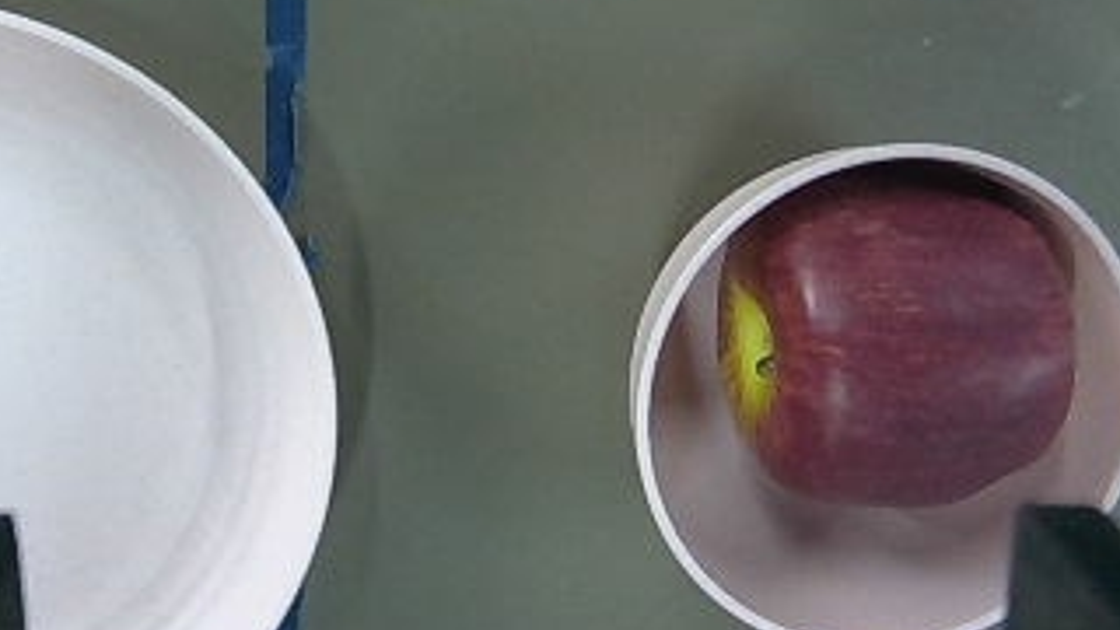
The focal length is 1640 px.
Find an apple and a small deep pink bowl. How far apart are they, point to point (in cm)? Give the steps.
Apple: at (897, 306), depth ≈ 36.5 cm
Small deep pink bowl: at (834, 579), depth ≈ 40.5 cm
Difference in the image plane ≈ 7.1 cm
Depth difference = 40.5 − 36.5 = 4.0 cm
Straight-line distance = √(difference in the image plane² + depth difference²) = √(7.1² + 4.0²) = 8.1 cm
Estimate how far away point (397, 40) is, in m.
0.407
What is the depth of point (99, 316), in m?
0.406
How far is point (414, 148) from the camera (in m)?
0.412
